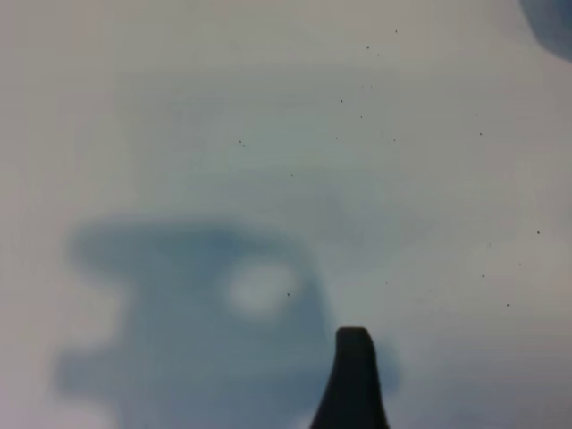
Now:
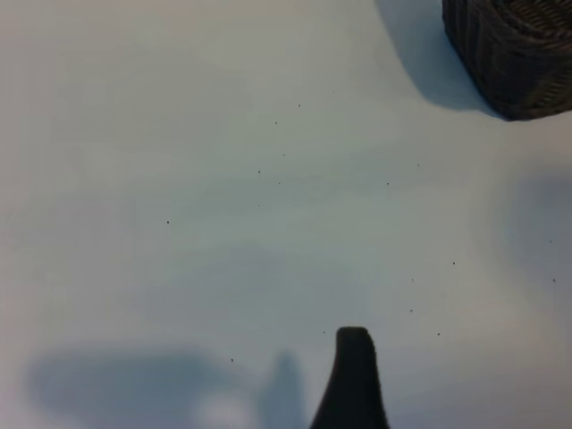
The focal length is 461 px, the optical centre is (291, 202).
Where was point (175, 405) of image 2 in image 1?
[209, 353]
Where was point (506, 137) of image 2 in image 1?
out of view
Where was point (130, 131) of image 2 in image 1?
[194, 61]
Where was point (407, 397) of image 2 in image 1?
[443, 390]
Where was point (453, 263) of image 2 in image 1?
[518, 260]
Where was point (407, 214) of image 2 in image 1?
[478, 198]
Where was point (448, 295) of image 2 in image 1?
[506, 293]
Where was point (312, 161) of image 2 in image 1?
[383, 123]
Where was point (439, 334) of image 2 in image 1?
[488, 333]
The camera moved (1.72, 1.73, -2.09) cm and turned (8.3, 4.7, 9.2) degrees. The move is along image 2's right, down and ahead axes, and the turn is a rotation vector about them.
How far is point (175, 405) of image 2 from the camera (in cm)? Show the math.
Match in image 1: (209, 353)
Lens distortion: small
With the camera's turn undone = (209, 353) rotated by (-8.3, -4.7, -9.2) degrees = (196, 450)
Parallax in y = 450 − 405 = 45 px
Pixels from centre = 450 − 202 = 248 px
Depth = (focal length × move down − pixels from centre × move ahead) ÷ parallax = (461 × 1.73 − 248 × (-2.09)) ÷ 45 = (797.53 − (-518.32)) ÷ 45 = 1315.85 ÷ 45 = 29.2 cm
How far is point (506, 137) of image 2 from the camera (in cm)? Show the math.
Match in image 1: out of view, so can't triangulate
Depth ≈ 39.8 cm
